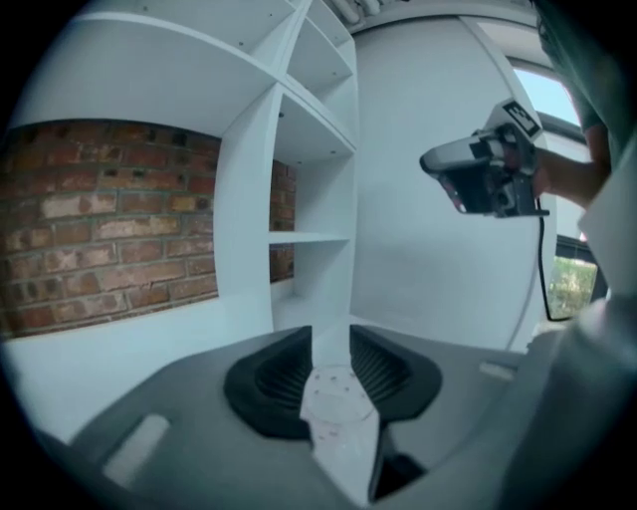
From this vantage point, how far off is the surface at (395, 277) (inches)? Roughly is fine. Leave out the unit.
25
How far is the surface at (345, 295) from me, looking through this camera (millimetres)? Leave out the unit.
438
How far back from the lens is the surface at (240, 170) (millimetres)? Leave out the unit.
207
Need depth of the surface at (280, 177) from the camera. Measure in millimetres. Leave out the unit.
539
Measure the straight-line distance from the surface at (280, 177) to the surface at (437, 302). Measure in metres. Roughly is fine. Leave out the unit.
0.83
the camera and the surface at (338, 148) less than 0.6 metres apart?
Yes.
